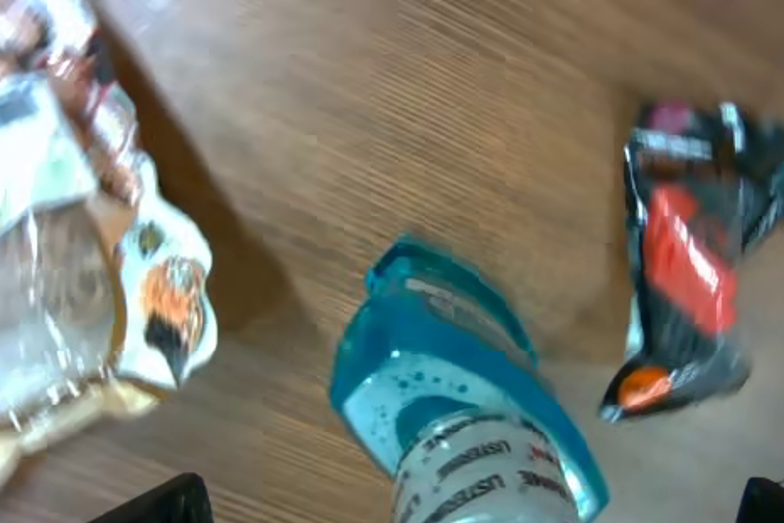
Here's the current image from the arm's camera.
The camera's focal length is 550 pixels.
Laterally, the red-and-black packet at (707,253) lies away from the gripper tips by 93 millimetres to the right.
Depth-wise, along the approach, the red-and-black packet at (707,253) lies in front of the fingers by 136 millimetres.
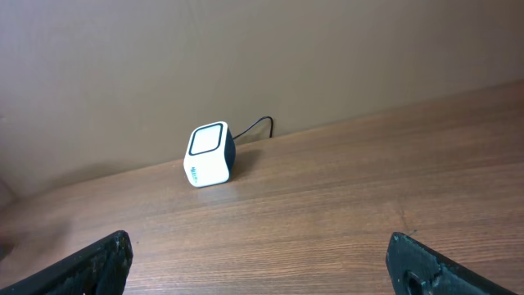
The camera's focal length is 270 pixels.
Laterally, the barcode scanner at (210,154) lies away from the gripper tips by 98 millimetres to the left.
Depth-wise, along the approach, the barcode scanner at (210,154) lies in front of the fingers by 388 millimetres.
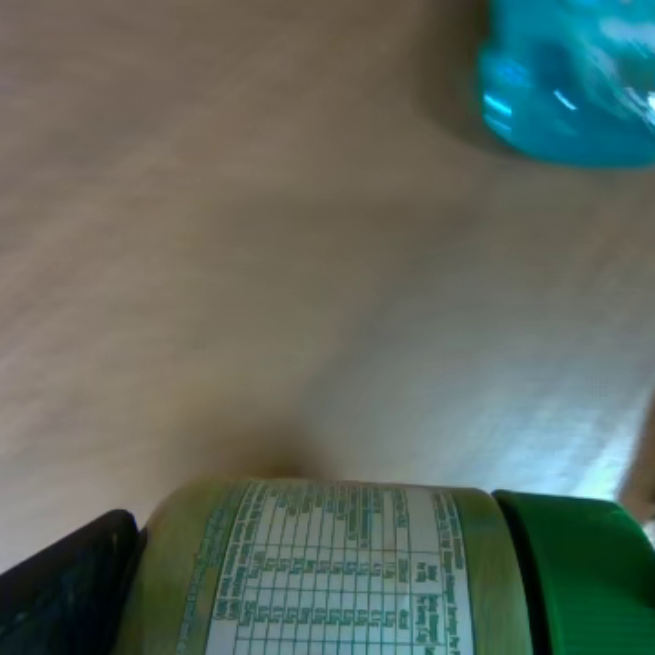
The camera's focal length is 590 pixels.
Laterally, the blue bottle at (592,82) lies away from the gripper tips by 60 millimetres to the right.
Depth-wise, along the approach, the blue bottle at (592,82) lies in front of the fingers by 134 millimetres.
